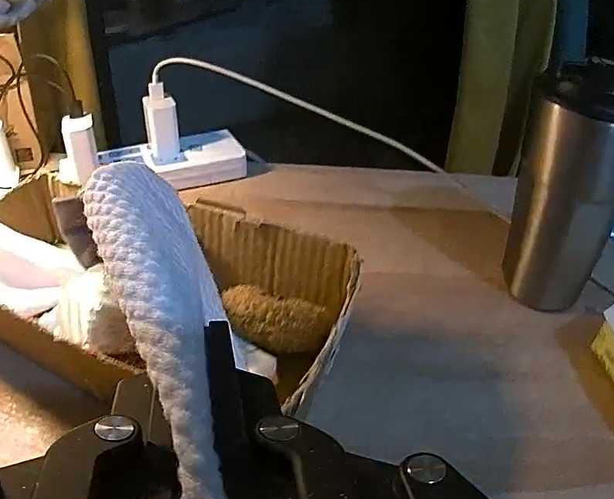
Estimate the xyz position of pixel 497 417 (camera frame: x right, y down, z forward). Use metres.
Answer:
(0.119, 0.101, 0.259)

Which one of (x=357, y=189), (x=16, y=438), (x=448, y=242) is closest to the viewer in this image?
(x=16, y=438)

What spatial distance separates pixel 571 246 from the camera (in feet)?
0.952

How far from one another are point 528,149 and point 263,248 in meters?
0.193

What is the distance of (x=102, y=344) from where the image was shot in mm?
223

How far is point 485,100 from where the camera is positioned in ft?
2.715

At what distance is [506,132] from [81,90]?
782 millimetres

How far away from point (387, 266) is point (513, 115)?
2.183 ft

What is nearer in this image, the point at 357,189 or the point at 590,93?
the point at 590,93

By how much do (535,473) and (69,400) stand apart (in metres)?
0.277

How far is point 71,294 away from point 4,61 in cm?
32.8

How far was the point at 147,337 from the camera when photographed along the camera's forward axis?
9.4 centimetres

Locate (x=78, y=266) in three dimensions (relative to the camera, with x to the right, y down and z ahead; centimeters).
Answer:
(-15.4, 1.3, 29.5)

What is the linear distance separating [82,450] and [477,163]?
942 mm

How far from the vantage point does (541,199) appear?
29.1cm

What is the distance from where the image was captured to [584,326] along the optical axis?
12.40 inches

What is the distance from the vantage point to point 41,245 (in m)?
0.289

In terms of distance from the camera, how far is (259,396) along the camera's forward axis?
0.097 metres

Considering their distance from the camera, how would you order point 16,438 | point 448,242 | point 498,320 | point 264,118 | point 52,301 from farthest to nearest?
1. point 264,118
2. point 448,242
3. point 498,320
4. point 52,301
5. point 16,438

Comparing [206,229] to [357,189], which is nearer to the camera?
[206,229]

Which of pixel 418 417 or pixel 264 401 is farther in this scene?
pixel 418 417

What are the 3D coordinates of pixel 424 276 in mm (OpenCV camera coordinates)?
(93, 21, 363)

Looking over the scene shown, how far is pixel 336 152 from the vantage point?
0.933m
